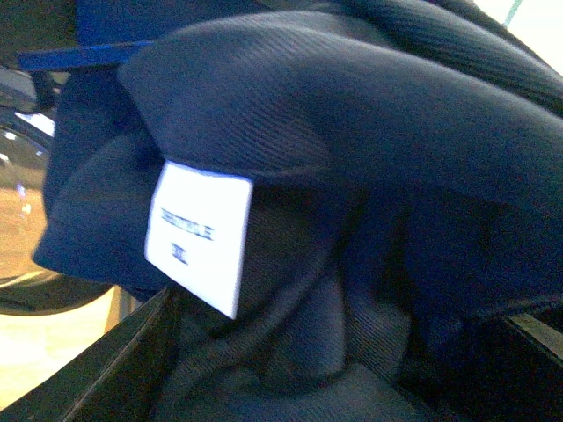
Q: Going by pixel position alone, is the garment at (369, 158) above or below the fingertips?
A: above
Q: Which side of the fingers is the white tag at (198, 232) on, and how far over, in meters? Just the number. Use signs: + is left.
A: 0.025
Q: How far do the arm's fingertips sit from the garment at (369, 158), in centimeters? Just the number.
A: 5.2
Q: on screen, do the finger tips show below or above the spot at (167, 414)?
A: above
